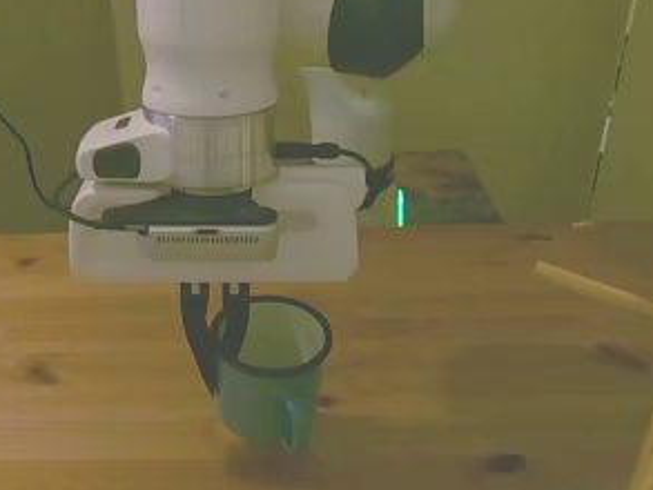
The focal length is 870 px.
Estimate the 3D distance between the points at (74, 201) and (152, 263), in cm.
6.9
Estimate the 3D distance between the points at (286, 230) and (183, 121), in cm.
10.7
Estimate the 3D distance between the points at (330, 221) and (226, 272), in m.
0.080
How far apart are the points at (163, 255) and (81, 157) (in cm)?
8.9
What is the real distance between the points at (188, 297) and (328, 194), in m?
0.125
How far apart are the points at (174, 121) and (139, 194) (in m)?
0.060
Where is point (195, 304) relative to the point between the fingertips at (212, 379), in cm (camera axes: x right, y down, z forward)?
-1.2, -5.8, -4.3
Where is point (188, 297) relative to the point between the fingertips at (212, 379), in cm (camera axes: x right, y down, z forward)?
-1.7, -6.3, -4.5
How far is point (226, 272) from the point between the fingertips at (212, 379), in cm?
10.3
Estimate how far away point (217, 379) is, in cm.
65.2
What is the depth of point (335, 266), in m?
0.596
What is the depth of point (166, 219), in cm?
58.8
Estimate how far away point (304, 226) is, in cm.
58.6
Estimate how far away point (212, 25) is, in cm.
49.9
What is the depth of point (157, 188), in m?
0.567
